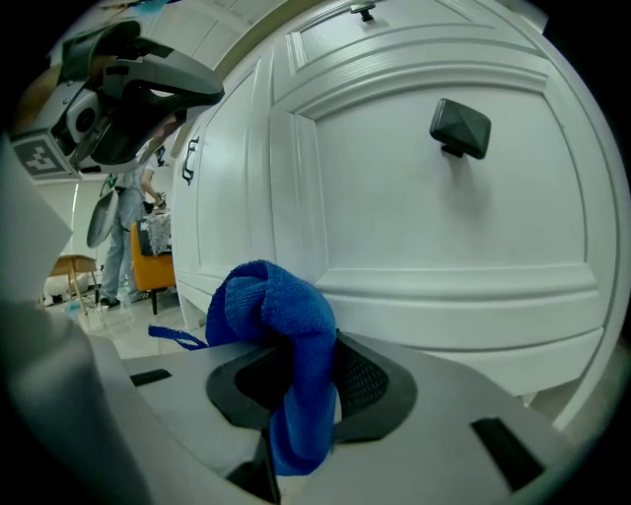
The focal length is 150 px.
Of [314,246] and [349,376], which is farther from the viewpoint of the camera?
[314,246]

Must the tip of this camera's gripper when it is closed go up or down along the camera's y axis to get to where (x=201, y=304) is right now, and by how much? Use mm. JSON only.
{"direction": "down", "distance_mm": 55}

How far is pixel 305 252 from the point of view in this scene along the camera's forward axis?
0.374 ft

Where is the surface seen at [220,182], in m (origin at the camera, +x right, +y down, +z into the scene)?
(-0.146, -0.114, 0.190)

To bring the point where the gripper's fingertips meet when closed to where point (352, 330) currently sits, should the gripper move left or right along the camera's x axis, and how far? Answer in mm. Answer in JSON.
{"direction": "right", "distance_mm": 32}

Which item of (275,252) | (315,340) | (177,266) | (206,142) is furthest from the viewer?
(177,266)

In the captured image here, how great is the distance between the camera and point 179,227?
378 millimetres

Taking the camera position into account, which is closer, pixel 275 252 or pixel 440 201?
pixel 440 201

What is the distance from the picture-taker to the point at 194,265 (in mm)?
296

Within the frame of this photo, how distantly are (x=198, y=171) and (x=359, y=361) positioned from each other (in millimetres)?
423

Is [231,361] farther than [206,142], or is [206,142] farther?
[206,142]

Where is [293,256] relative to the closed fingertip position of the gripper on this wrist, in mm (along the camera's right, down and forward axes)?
(-12, -54, 14)

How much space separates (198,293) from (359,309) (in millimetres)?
369

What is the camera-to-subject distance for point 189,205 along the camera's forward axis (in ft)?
0.97

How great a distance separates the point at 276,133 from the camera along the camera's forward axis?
0.12m

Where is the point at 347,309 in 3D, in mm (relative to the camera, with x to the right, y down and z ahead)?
(21, 35, 98)

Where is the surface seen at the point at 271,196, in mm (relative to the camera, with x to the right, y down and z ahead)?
(-41, -56, 127)

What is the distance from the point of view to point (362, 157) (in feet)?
0.28

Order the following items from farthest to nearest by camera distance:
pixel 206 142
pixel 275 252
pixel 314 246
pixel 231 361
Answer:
pixel 206 142
pixel 275 252
pixel 314 246
pixel 231 361

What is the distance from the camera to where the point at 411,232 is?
0.08 m

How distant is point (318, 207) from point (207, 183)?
256mm

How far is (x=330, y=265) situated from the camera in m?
0.11

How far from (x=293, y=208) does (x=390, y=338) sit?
4.63 inches

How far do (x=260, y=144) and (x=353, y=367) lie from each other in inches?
8.05

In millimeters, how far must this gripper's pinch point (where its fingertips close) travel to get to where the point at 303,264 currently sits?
49

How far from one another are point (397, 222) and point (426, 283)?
0.129 ft

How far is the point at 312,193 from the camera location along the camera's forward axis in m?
0.10
